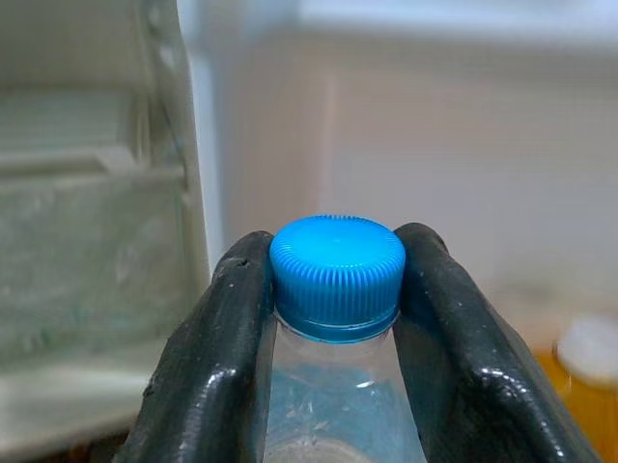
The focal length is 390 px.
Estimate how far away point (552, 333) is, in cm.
20.1
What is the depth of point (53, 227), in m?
0.37
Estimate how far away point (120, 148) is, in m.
0.35
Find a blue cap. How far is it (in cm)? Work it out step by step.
Position in the image: (337, 258)
Opposite edges: (275, 279), (401, 279)
Apparent size = 401 − 275 = 126 px
Real size ≈ 2.6 cm
Distance = focal length × real size / apparent size = 390 × 2.6 / 126 = 8.0 cm
